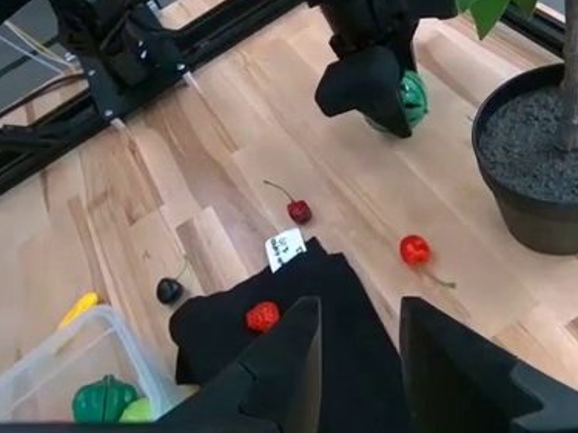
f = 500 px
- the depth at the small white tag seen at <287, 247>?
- 0.458 m
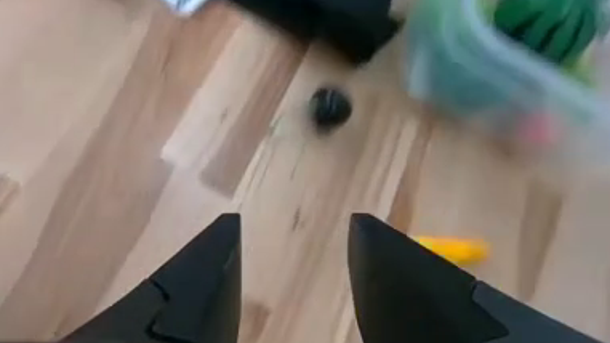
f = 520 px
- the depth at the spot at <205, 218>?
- 0.263 m
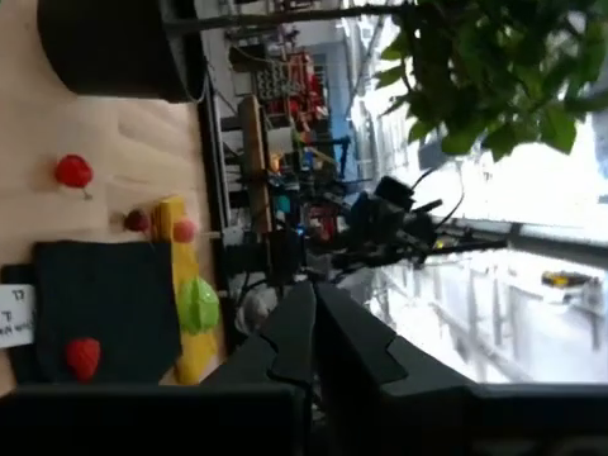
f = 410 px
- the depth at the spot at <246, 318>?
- 0.790 m
